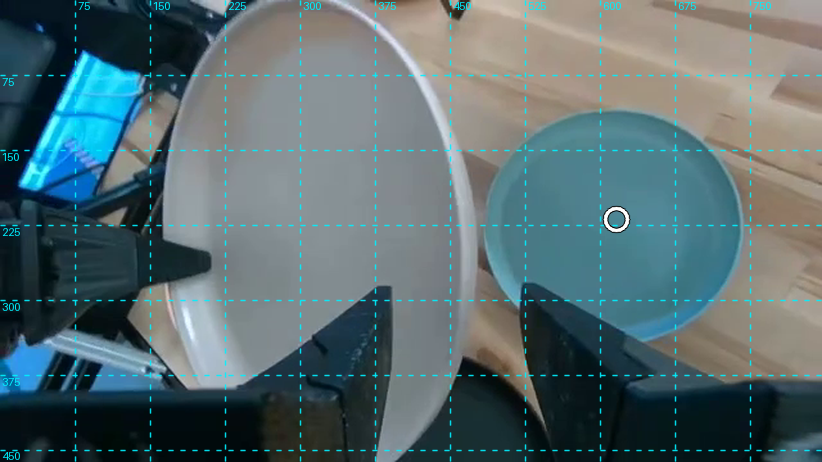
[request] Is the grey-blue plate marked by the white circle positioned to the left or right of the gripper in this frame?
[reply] Right.
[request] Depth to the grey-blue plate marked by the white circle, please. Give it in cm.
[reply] 33.8 centimeters.
